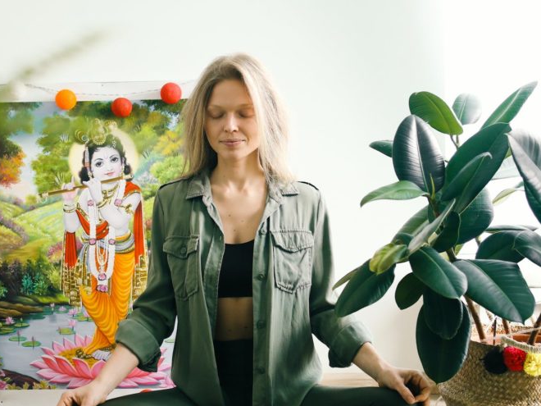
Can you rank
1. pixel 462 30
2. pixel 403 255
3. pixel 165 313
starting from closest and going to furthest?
pixel 403 255 < pixel 165 313 < pixel 462 30

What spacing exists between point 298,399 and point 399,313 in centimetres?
87

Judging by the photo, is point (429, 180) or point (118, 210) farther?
point (118, 210)

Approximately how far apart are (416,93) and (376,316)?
1.02 meters

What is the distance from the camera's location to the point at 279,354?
190 cm

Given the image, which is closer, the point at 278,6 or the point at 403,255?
the point at 403,255

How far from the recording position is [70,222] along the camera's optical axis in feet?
8.67

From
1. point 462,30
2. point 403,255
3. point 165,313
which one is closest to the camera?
point 403,255

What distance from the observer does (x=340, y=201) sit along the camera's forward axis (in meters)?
2.71

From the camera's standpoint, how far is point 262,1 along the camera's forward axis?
269 centimetres

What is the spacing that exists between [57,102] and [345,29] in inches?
42.5

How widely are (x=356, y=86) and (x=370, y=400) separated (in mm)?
1267

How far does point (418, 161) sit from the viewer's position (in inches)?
70.9

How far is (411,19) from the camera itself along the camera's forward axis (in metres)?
2.67

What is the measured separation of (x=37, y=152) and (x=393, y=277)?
150 cm

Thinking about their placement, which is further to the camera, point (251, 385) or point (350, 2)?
point (350, 2)

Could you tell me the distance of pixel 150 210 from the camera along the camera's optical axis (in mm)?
2658

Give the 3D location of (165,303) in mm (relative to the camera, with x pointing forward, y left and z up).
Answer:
(1994, 290, -275)

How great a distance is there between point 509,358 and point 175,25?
1.66 m

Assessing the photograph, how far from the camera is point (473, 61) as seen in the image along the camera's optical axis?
104 inches

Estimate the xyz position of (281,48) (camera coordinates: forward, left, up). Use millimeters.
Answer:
(2693, -40, 565)

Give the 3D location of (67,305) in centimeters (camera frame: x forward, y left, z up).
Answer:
(263, 74, -37)

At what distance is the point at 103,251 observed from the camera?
2640mm
